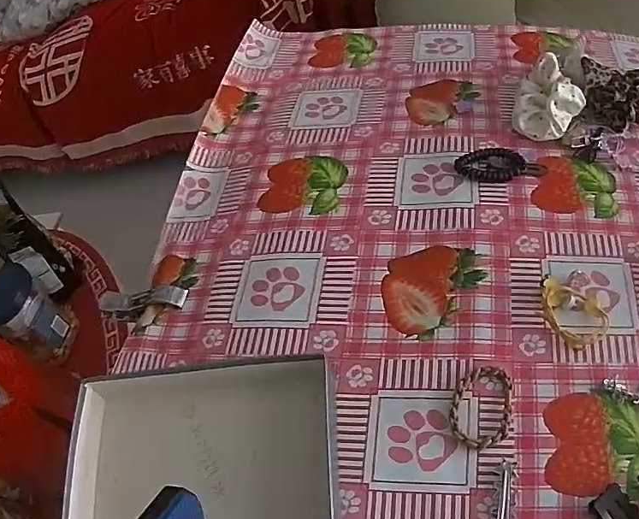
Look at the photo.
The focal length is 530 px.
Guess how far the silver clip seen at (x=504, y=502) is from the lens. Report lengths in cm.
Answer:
29.9 centimetres
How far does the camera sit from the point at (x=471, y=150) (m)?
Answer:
0.495 metres
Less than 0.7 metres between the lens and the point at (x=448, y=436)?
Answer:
yes
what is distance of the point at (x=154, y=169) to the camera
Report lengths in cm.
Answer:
144.9 centimetres
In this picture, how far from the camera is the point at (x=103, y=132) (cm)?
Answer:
137.7 centimetres
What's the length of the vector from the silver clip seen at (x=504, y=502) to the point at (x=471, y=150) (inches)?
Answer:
13.1 inches
